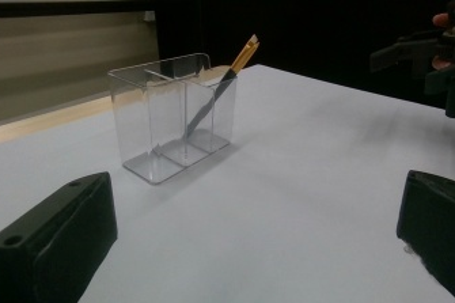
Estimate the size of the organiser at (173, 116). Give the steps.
True size ≈ 13.2 cm
Edges: (116, 130), (234, 107)
Size in the image = sqrt((234 - 116)^2 + (130 - 107)^2) = 120 px
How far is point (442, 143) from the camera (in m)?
0.415
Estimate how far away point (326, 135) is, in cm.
41.5
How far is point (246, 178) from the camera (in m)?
0.313
